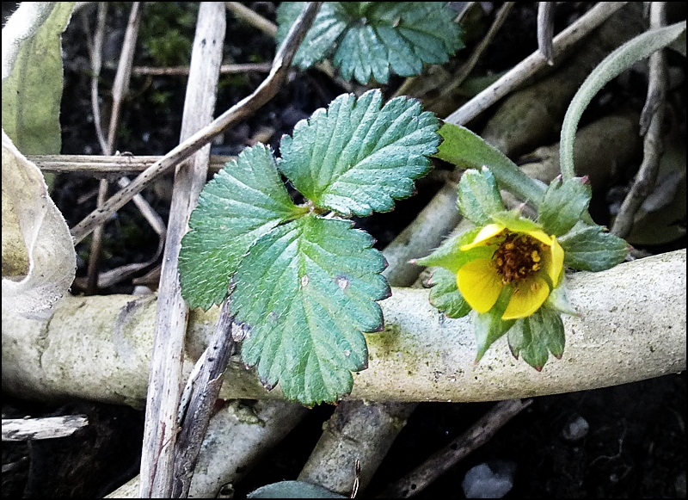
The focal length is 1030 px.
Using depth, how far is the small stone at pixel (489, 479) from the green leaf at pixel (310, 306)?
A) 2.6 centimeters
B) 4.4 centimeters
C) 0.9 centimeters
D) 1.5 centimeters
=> B
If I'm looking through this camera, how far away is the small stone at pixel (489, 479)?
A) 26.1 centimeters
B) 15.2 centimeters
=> B
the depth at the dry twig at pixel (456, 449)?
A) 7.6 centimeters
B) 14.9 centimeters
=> B
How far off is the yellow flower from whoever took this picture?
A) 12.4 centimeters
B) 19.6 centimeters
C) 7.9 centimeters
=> A
